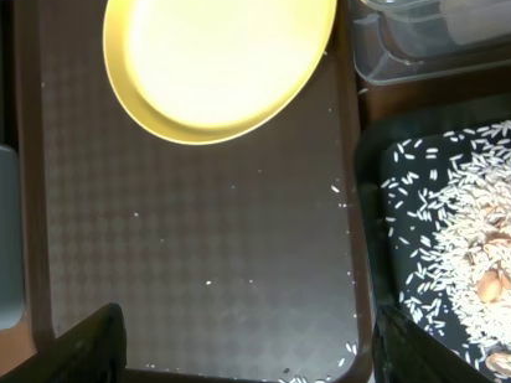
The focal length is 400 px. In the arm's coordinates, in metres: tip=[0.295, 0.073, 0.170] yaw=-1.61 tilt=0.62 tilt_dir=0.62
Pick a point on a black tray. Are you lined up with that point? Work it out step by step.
Black tray: pixel (397, 158)
Spot straight below the gripper: (356, 260)
Gap right in the picture ≈ 0.026 m
Gap up in the picture ≈ 0.064 m
Picture right, in the arm's axes = (cos(yaw), sin(yaw)) = (cos(-1.61), sin(-1.61)) = (-0.039, -0.999)
Picture up, in the arm's axes = (-sin(yaw), cos(yaw)) = (0.999, -0.039)
Move = gap right × picture right + gap up × picture up = 0.026 × (-0.039, -0.999) + 0.064 × (0.999, -0.039) = (0.063, -0.028) m
Target = tip + move = (0.295, 0.073) + (0.063, -0.028) = (0.358, 0.045) m
Distance to move = √(0.063² + (-0.028)²) = 0.069 m
Lined up (within 0.02 m)? 0.069 ≥ 0.02, so no
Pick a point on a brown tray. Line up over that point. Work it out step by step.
Brown tray: pixel (197, 257)
Spot straight below the gripper: (356, 260)
Gap right in the picture ≈ -0.117 m
Gap up in the picture ≈ -0.004 m
Picture right, in the arm's axes = (cos(yaw), sin(yaw)) = (cos(-1.61), sin(-1.61)) = (-0.039, -0.999)
Picture up, in the arm's axes = (-sin(yaw), cos(yaw)) = (0.999, -0.039)
Move = gap right × picture right + gap up × picture up = -0.117 × (-0.039, -0.999) + (-0.004) × (0.999, -0.039) = (0.001, 0.117) m
Target = tip + move = (0.295, 0.073) + (0.001, 0.117) = (0.296, 0.190) m
Distance to move = √(0.001² + 0.117²) = 0.117 m
Lined up before the move (within 0.02 m)? 0.117 ≥ 0.02, so no
